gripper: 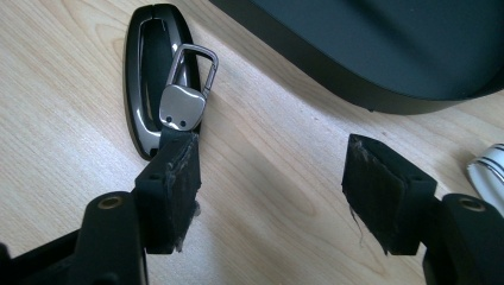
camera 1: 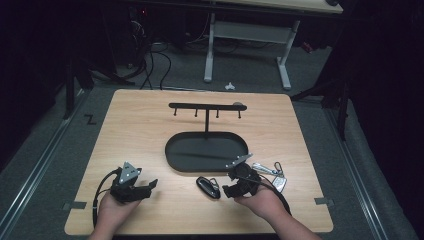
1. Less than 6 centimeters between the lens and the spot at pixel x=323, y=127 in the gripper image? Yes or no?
no
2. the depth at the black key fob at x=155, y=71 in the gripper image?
About 13.4 centimeters from the camera.
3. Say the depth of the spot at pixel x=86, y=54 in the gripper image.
15.2 centimeters, roughly.
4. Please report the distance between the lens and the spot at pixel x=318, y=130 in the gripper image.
I'd say 14.8 centimeters.
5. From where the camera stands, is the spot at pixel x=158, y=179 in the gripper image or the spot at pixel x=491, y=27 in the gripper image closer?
The spot at pixel x=158, y=179 in the gripper image, it seems.
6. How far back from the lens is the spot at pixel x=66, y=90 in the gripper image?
14.9 centimeters, roughly.
